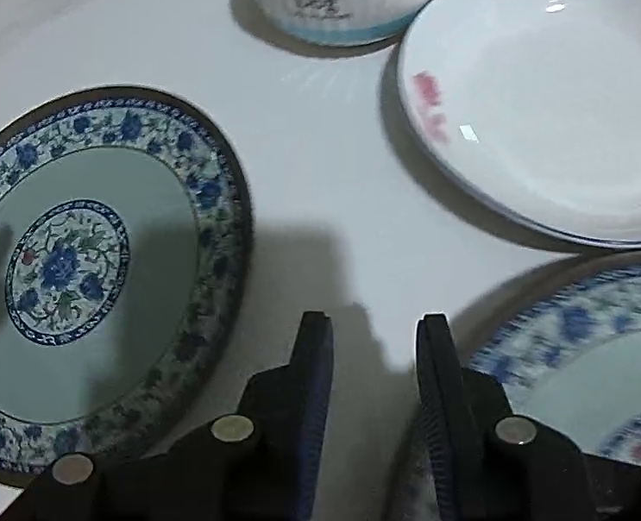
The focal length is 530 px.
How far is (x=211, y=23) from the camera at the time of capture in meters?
0.298

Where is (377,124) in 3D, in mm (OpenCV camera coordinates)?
(27, -64, 243)

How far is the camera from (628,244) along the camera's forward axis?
166 millimetres

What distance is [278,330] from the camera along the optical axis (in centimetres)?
20.7

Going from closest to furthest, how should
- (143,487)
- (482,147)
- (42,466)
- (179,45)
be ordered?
(143,487) → (42,466) → (482,147) → (179,45)

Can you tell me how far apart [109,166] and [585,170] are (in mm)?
227

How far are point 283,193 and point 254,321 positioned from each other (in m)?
0.060

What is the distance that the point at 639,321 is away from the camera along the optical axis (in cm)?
17.2

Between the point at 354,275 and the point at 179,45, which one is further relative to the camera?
the point at 179,45

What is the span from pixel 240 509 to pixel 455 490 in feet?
0.101

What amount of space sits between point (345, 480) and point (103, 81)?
256mm

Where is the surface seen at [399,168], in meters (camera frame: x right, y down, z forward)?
(0.035, -0.041, 0.231)

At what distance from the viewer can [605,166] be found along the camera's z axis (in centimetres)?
21.3

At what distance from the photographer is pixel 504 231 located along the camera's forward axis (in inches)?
8.24

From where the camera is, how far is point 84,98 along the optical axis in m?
0.254

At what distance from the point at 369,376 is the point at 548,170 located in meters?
0.119

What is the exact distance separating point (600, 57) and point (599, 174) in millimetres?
79

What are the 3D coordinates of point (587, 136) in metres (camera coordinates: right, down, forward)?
(0.126, -0.056, 0.222)

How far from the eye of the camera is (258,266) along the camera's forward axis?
0.722 ft

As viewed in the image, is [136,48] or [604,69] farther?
[136,48]

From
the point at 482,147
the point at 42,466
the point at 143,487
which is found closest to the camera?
the point at 143,487

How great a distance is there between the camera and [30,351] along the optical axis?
21.2 cm
